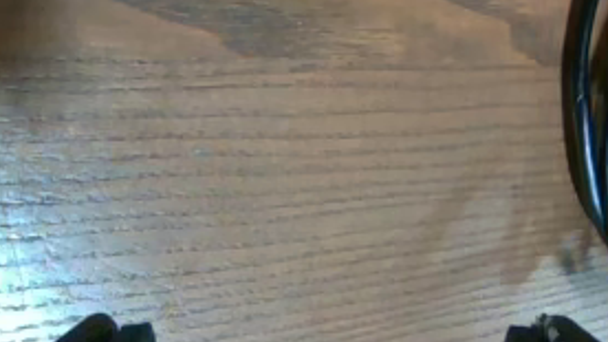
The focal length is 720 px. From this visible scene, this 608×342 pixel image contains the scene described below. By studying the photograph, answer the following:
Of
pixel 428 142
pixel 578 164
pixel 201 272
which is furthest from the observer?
pixel 578 164

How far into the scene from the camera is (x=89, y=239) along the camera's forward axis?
0.140 metres

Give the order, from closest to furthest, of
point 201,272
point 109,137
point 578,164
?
point 109,137, point 201,272, point 578,164

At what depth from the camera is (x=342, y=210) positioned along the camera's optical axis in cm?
17.1

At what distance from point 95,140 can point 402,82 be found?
7.2cm

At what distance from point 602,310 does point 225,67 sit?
6.94 inches

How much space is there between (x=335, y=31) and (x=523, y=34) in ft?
0.195

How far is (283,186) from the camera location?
15.9 centimetres

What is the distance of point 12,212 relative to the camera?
0.130m

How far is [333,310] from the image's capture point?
18.1 cm

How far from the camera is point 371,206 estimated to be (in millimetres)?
176

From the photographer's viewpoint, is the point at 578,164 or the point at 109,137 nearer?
the point at 109,137

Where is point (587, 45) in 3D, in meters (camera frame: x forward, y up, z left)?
(0.192, 0.035, -0.078)

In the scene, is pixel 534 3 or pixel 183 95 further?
pixel 534 3

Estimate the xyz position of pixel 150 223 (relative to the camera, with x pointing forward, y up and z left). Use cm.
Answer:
(14.6, -1.0, 3.0)

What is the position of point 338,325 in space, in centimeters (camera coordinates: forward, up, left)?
(18.4, -3.8, -0.9)

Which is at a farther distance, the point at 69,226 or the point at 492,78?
the point at 492,78

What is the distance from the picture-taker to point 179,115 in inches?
5.53

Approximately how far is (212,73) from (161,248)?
0.037 metres

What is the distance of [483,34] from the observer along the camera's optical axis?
17.6 centimetres

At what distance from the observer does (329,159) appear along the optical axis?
164 millimetres

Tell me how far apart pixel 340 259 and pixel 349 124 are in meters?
0.035

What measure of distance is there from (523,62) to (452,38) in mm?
28
